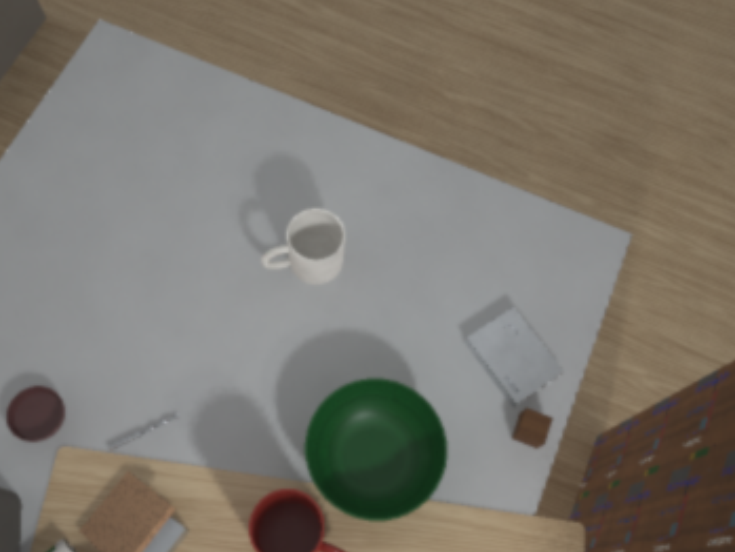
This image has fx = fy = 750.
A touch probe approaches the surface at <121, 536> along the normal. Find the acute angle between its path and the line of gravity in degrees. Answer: 28
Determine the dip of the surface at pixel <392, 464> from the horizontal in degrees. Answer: 3
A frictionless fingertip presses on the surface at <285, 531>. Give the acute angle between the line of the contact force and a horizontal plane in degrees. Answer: 90
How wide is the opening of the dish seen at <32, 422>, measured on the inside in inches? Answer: 2.5
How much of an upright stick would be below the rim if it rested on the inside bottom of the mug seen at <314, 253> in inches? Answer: 2.6
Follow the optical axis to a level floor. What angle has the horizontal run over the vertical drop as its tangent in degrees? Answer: 23
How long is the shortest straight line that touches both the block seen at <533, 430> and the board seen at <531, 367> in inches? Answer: 0.4
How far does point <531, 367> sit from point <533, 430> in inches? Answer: 3.3
